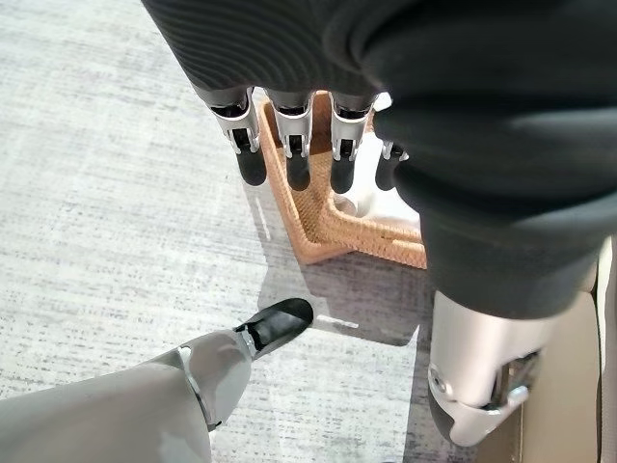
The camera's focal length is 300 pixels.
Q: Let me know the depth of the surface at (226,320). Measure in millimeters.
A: roughly 543 millimeters
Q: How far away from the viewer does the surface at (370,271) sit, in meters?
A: roughly 0.605 meters
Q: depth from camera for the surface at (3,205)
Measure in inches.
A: roughly 21.4 inches
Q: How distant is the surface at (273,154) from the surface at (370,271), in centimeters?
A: roughly 29.1 centimeters
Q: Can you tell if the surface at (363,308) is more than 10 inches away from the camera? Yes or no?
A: yes
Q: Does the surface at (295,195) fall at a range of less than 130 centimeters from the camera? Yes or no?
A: yes
